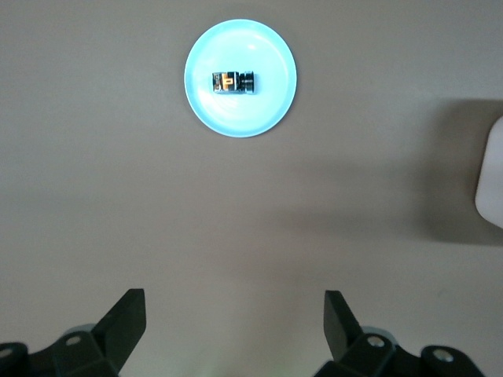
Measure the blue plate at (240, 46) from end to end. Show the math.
Real size ≈ 18.7 cm
Edges: (240, 20), (240, 137)
Apparent size = 137 − 20 = 117 px
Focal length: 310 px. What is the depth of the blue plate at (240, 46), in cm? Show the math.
Distance from the camera = focal length × real size / apparent size = 310 × 18.7 / 117 = 49.5 cm
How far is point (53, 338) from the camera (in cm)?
63.6
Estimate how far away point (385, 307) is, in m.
0.596
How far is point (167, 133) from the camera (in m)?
0.540
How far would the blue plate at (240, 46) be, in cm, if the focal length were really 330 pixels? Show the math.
Distance from the camera = focal length × real size / apparent size = 330 × 18.7 / 117 = 52.7 cm
